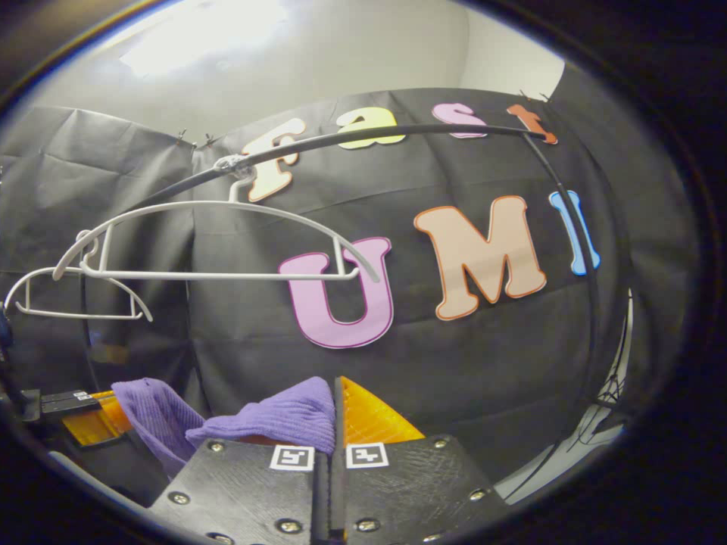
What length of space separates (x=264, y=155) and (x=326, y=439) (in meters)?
0.337

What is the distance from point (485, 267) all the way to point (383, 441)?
0.566 meters

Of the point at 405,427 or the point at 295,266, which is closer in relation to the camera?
the point at 405,427

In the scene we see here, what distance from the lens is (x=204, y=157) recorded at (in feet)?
2.585

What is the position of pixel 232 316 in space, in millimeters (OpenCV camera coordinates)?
(-363, 139, 591)

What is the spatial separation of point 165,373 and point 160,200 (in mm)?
527

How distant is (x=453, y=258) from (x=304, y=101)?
1111 millimetres

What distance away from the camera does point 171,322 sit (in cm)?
50.5

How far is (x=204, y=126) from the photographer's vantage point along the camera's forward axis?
897 mm

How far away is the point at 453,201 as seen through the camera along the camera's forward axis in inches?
23.59

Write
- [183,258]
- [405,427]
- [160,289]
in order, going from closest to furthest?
[405,427] → [160,289] → [183,258]

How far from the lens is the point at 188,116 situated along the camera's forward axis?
834 mm

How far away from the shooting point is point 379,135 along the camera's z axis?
0.912ft

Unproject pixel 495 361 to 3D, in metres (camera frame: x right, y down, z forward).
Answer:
(0.350, 0.250, 0.515)

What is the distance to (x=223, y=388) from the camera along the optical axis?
53.8 centimetres

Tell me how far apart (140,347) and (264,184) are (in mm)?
692

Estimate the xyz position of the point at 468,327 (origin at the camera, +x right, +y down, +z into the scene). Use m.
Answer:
(0.263, 0.149, 0.544)

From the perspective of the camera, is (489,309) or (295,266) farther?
(295,266)

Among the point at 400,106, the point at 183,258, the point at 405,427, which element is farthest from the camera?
the point at 400,106

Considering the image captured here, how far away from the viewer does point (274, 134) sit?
740 millimetres

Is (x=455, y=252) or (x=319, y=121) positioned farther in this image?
(x=319, y=121)

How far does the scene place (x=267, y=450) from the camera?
0.056m

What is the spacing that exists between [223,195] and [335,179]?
0.395 m
